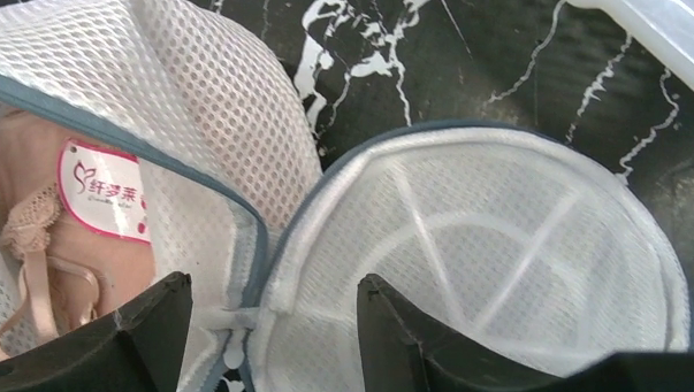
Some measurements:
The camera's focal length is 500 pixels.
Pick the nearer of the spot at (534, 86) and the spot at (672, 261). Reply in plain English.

Checking the spot at (534, 86) against the spot at (672, 261), the one with less depth is the spot at (672, 261).

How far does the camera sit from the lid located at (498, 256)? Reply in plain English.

By my estimate, the lid located at (498, 256) is 190 mm from the camera.

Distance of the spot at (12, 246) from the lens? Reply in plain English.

The distance between the lens and the spot at (12, 246) is 208 mm.

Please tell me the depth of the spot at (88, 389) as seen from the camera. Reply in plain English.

The spot at (88, 389) lies at roughly 69 mm from the camera.

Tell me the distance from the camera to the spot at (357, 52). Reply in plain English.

The camera sees the spot at (357, 52) at a depth of 238 mm.

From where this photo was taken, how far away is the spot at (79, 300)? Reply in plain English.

The spot at (79, 300) appears at a camera distance of 220 mm.

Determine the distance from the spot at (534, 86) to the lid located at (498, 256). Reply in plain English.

Taking depth into account, the spot at (534, 86) and the lid located at (498, 256) are 74 mm apart.

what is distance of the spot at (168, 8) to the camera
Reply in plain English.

The camera is separated from the spot at (168, 8) by 175 mm.

